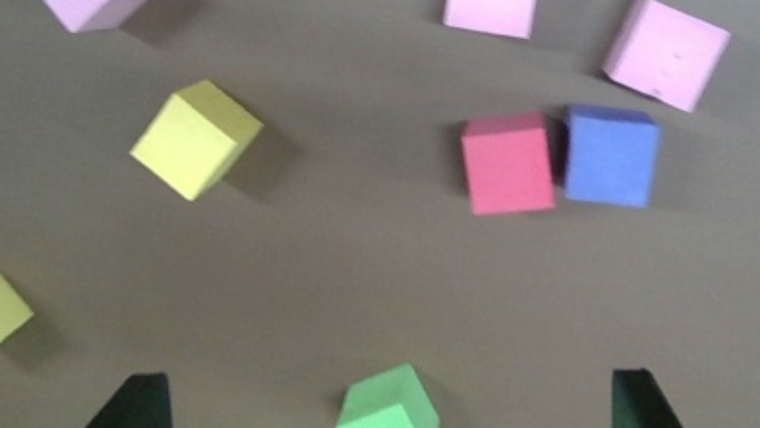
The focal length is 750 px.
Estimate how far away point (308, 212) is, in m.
0.63
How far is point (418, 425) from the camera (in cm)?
60.5
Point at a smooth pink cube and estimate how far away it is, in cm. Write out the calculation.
Location: (664, 55)
Edge pixels: (648, 93), (682, 13)
Apparent size = √((682 - 648)² + (93 - 13)²) = 87 px
Physical size ≈ 5.9 cm
Depth = focal length × physical size / apparent size = 750 × 5.9 / 87 = 50.9 cm
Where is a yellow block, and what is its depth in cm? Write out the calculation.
Location: (200, 132)
Edge pixels: (162, 179), (229, 97)
Apparent size = √((229 - 162)² + (179 - 97)²) = 106 px
Physical size ≈ 8.2 cm
Depth = focal length × physical size / apparent size = 750 × 8.2 / 106 = 58.0 cm
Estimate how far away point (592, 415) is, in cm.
63.9
